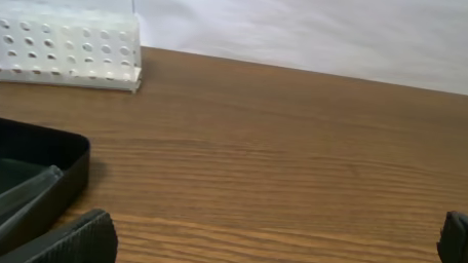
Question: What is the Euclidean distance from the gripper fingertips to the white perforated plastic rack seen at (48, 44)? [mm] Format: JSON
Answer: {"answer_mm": 441}

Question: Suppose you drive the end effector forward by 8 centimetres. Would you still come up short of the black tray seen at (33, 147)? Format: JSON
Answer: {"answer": true}

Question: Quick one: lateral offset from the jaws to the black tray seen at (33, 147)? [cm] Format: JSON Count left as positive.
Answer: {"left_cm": 24.2}

